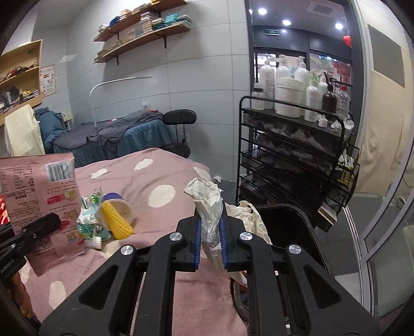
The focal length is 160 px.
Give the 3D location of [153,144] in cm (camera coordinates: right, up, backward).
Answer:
(-44.5, 17.6, -119.8)

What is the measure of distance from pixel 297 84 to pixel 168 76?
1.152 metres

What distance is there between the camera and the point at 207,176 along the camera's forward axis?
50.7 centimetres

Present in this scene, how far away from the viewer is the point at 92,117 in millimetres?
1827

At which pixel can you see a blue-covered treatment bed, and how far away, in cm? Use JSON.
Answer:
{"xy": [116, 134], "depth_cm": 91.2}

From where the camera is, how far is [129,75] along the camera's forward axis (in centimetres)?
133.6

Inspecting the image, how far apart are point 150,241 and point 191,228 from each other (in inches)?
7.41

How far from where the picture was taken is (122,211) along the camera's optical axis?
30.4cm

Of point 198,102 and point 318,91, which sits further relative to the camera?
point 198,102

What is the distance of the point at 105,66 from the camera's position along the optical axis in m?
1.346

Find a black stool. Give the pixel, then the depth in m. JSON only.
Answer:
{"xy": [181, 116], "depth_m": 1.276}

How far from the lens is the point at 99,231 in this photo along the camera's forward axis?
0.276 m

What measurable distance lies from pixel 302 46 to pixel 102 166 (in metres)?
4.618

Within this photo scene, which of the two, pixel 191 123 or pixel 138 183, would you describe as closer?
pixel 138 183

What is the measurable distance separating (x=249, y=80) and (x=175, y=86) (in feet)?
2.111

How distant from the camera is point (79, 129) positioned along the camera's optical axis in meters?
1.561

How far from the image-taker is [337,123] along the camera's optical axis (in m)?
0.414

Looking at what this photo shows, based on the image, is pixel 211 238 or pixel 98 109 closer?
pixel 211 238

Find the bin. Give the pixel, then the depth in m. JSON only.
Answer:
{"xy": [285, 227], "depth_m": 0.404}

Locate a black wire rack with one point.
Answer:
(297,155)

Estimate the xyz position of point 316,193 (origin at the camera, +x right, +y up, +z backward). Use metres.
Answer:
(0.409, -0.103, -0.510)
